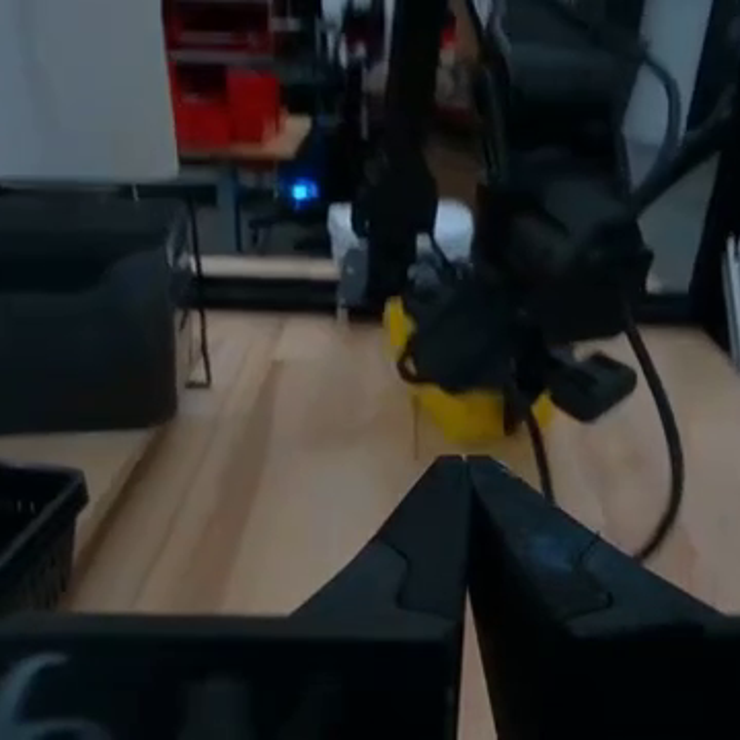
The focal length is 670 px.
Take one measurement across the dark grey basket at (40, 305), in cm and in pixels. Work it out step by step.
Physical span ≈ 17.2 cm
Edges: (3, 198), (11, 432)
Apparent span = √((11 - 3)² + (432 - 198)²) = 234 px
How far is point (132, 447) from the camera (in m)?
0.458
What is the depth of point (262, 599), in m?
0.399
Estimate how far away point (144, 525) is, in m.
0.450
